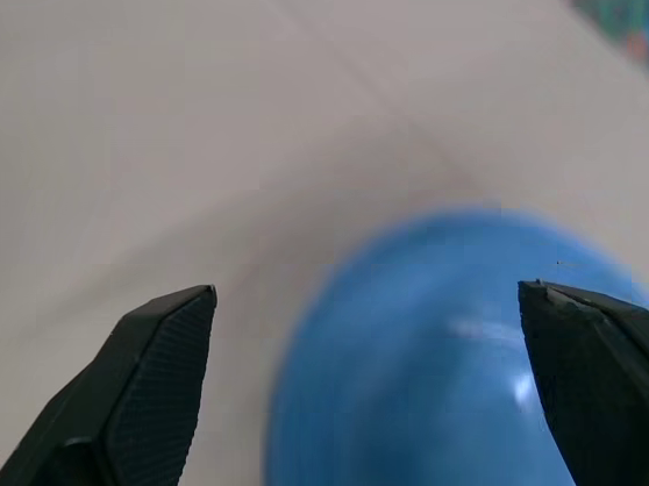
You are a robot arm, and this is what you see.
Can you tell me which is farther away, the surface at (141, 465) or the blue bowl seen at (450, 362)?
the blue bowl seen at (450, 362)
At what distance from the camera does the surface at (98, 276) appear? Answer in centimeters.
16.7 centimeters
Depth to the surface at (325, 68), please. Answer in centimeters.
24.0 centimeters
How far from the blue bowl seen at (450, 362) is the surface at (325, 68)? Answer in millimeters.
160 millimeters
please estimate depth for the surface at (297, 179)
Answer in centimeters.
20.5 centimeters
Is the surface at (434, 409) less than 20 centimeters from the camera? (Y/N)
Y
